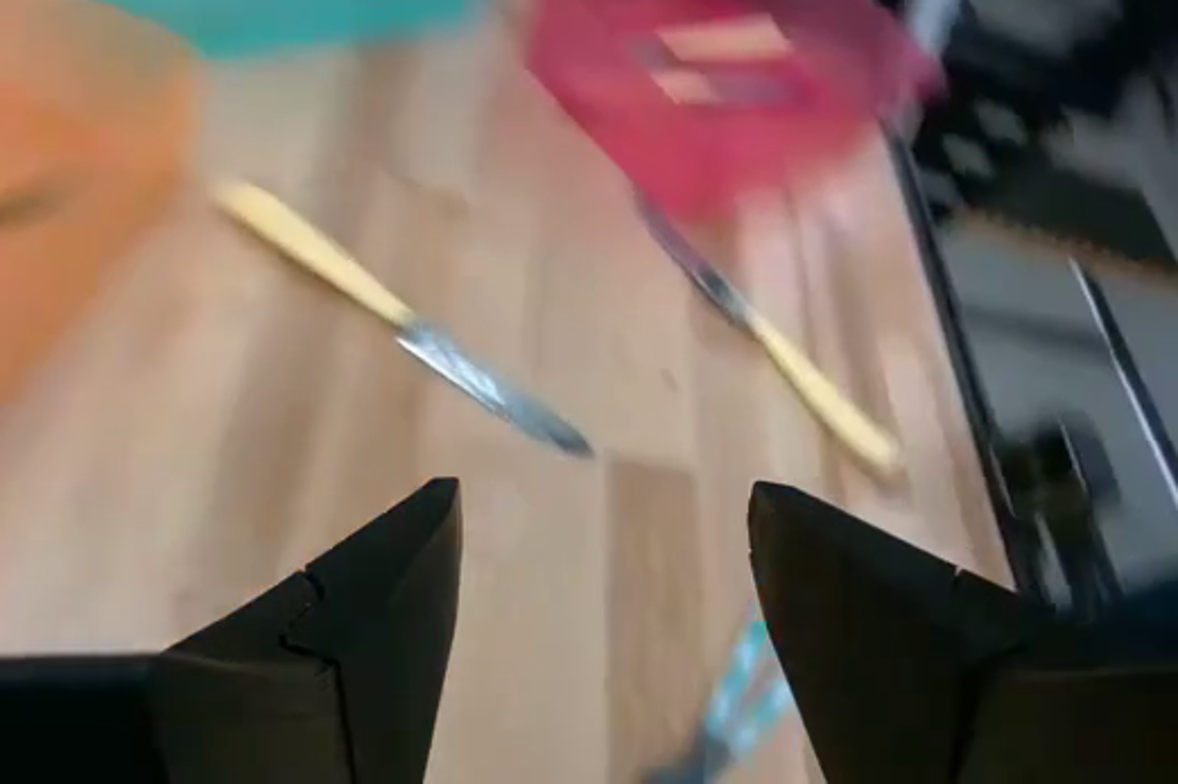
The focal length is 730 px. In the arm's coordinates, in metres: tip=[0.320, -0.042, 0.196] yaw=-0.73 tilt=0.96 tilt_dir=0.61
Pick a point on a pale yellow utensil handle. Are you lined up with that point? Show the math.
Pale yellow utensil handle: at (243, 197)
Spot straight below the gripper: (406, 712)
Offset right in the image ≈ -0.103 m
Offset up in the image ≈ 0.227 m
Image right, in the arm's axes = (cos(yaw), sin(yaw)) = (cos(-0.73), sin(-0.73)) = (0.745, -0.667)
Image up, in the arm's axes = (-sin(yaw), cos(yaw)) = (0.667, 0.745)
Move = offset right × image right + offset up × image up = -0.103 × (0.745, -0.667) + 0.227 × (0.667, 0.745) = (0.075, 0.238) m
Goal = tip + move = (0.320, -0.042) + (0.075, 0.238) = (0.395, 0.196) m
Distance to move = √(0.075² + 0.238²) = 0.250 m
Lined up (within 0.02 m)? 0.250 ≥ 0.02, so no
